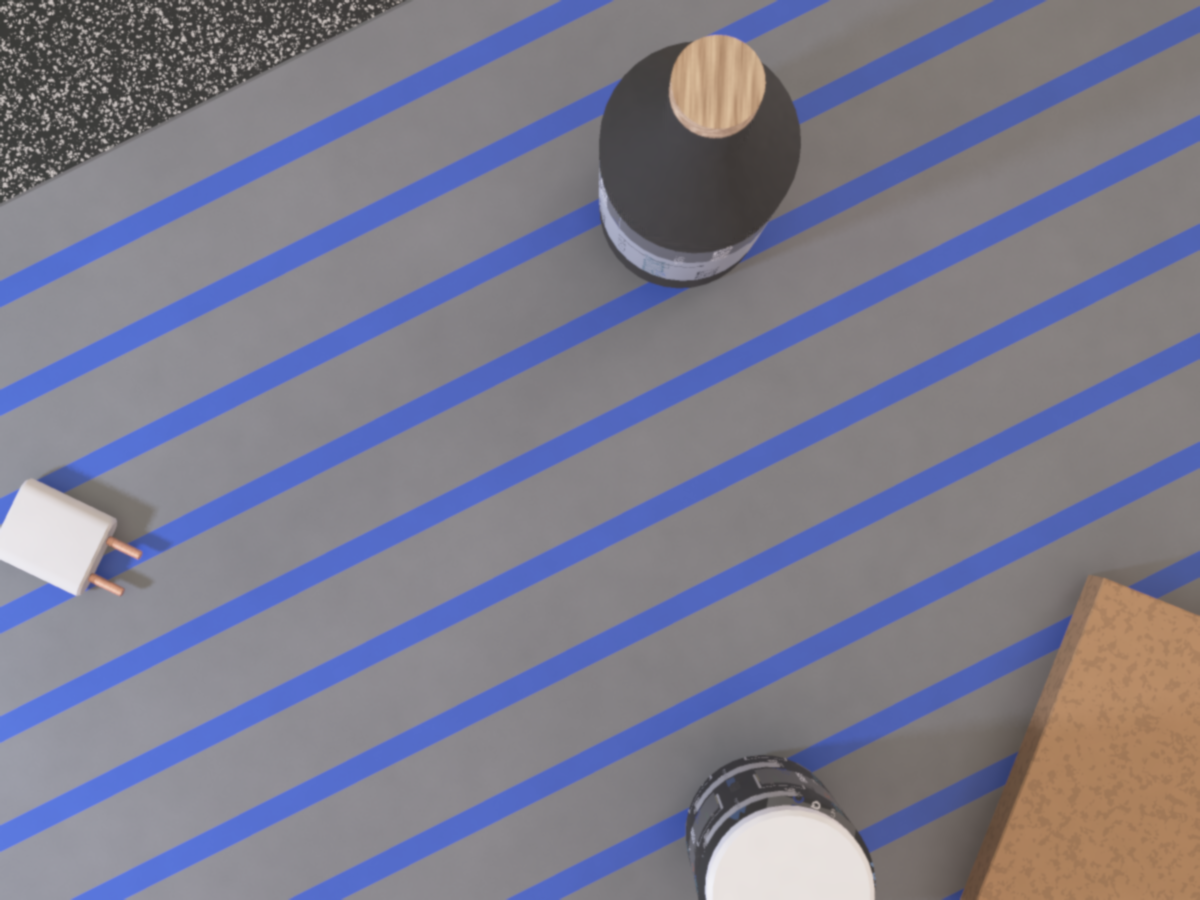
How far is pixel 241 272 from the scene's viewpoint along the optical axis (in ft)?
3.080

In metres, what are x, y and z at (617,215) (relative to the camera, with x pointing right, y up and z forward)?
(0.007, 0.093, 0.795)

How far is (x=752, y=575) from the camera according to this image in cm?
93.7

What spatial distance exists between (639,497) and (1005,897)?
0.807 feet

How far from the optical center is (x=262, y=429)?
938mm

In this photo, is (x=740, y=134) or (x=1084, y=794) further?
(x=1084, y=794)

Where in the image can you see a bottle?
(694, 160)

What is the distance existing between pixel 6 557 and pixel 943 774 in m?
0.446

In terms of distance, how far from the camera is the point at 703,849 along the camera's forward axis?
0.817 m

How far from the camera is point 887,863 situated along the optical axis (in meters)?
0.935

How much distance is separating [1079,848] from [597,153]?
38.8 centimetres

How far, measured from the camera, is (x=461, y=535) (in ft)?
3.075

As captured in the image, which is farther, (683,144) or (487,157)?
(487,157)

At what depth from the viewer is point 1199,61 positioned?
3.084 feet

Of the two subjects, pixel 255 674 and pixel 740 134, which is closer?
pixel 740 134

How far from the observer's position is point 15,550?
92.3 centimetres

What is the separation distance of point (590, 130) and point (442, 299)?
4.15 inches

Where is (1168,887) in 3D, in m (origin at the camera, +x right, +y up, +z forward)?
(0.257, -0.198, 0.905)
